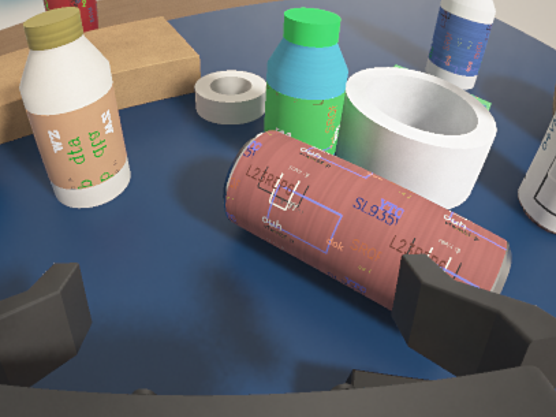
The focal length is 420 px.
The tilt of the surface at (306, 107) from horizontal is 90 degrees.
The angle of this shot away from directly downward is 47 degrees.
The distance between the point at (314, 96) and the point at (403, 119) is 11.7 centimeters.
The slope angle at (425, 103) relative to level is 90 degrees.
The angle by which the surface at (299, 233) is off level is 77 degrees.
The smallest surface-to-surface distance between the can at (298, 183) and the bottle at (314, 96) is 0.9 centimeters.
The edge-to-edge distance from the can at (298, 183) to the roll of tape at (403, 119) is 3.2 centimeters.
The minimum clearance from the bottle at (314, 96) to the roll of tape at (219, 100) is 3.4 centimeters.
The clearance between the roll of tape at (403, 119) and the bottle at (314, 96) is 0.4 centimeters.
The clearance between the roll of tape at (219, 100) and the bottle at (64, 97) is 7.3 centimeters.
